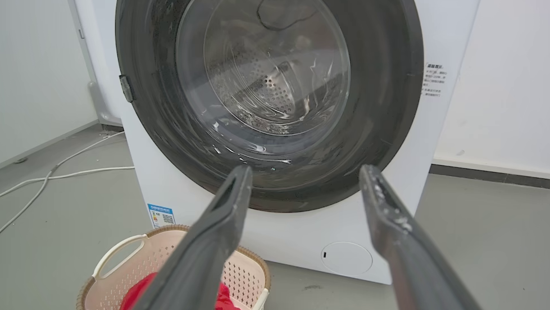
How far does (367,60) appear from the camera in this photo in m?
0.377

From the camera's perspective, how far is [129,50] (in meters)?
0.490

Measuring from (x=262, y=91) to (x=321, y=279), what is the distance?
489 millimetres

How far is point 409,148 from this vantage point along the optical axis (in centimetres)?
45.1

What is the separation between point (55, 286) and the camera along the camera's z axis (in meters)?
0.700

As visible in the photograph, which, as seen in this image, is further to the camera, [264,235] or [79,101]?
[79,101]

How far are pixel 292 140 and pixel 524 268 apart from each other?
0.759 metres

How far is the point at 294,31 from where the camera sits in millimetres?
444

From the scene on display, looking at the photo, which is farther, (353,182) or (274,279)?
(274,279)

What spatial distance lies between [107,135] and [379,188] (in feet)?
5.326

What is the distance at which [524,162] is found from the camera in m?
0.948

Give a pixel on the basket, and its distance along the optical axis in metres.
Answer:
(123,273), 0.581 metres

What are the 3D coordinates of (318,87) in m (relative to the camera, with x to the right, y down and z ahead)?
(0.075, -0.117, 0.473)

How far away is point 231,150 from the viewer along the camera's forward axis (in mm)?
551

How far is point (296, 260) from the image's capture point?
26.71 inches

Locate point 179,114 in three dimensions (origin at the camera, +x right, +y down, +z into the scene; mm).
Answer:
(-178, -76, 537)

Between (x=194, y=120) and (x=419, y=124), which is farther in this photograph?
(x=194, y=120)

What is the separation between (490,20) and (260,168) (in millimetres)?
866
